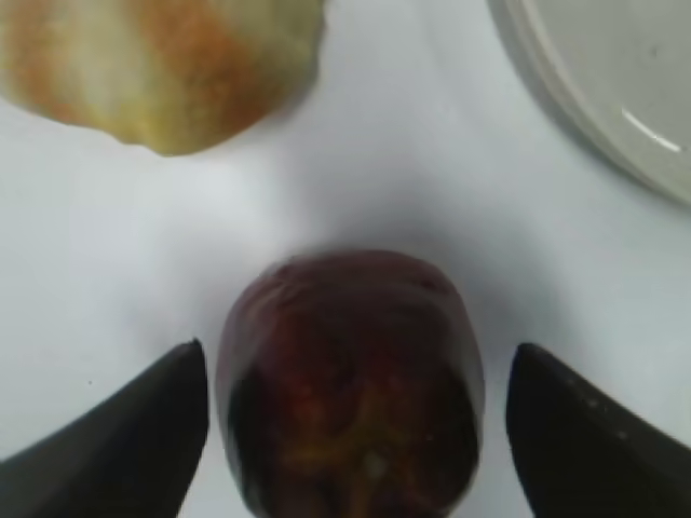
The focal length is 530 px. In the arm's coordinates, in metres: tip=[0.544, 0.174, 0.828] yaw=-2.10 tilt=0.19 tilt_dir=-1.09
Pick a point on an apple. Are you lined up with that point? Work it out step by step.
Apple: pixel (350, 379)
Where the gripper would land: (355, 381)
Offset right in the picture: about -0.004 m
Offset up in the picture: about 0.013 m
Picture right, in the arm's axes = (cos(yaw), sin(yaw)) = (cos(-2.10), sin(-2.10)) = (-0.505, -0.863)
Picture up, in the arm's axes = (-sin(yaw), cos(yaw)) = (0.863, -0.505)
Move = offset right * picture right + offset up * picture up = -0.004 * (-0.505, -0.863) + 0.013 * (0.863, -0.505) = (0.013, -0.003) m
Goal = tip + move = (0.544, 0.174) + (0.013, -0.003) = (0.557, 0.171) m
Distance to move = sqrt(0.013^2 + (-0.003)^2) = 0.013 m
Lined up (within 0.02 m)? 0.013 < 0.02, so yes
